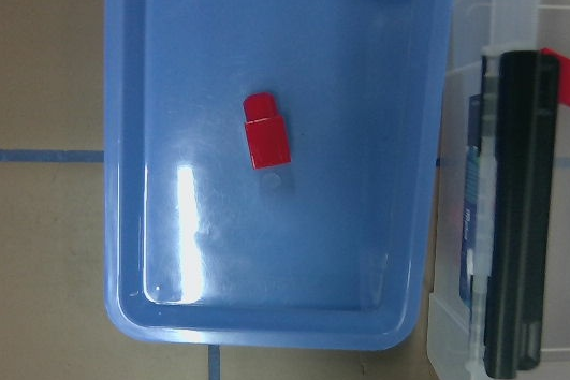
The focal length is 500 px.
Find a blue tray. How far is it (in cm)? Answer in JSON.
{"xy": [298, 253], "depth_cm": 41.4}
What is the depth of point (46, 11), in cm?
36.1
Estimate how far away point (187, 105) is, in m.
0.382
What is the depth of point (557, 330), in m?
0.450
